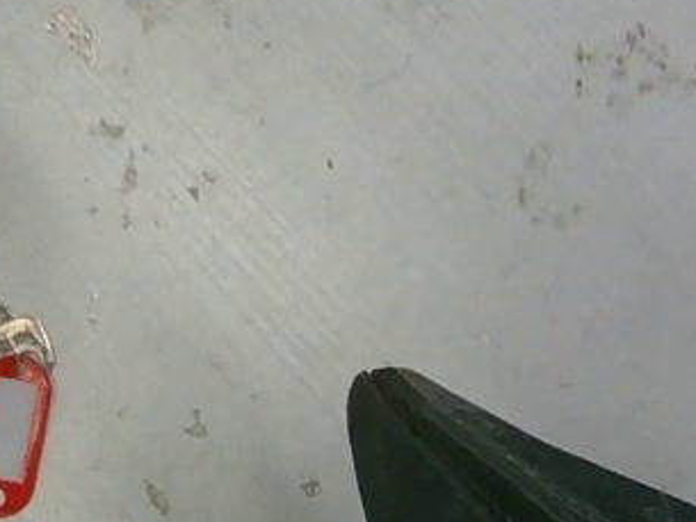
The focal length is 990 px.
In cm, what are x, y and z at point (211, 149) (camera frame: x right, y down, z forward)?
(-4.3, -3.5, 30.7)

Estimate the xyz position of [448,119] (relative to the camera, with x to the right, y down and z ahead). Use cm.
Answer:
(2.8, -4.3, 31.6)

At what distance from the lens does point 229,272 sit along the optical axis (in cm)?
30.1

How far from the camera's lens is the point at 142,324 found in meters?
0.296

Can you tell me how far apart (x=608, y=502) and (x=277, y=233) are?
0.706 feet

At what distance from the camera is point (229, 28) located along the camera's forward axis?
0.313m

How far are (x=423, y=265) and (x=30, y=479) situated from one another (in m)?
0.133

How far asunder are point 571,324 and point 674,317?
0.028 m

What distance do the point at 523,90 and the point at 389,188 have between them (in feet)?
0.165

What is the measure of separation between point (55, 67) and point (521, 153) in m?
0.145

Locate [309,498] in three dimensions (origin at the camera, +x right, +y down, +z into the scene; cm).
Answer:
(-1.2, 6.9, 29.4)

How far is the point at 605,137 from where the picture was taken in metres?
0.320

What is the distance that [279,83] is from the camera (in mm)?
312

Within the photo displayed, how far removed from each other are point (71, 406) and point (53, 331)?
0.024 metres

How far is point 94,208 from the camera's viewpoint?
0.300 meters

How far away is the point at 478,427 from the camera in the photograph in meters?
0.116

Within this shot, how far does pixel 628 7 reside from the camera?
1.072 feet

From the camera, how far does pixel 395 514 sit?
132 millimetres
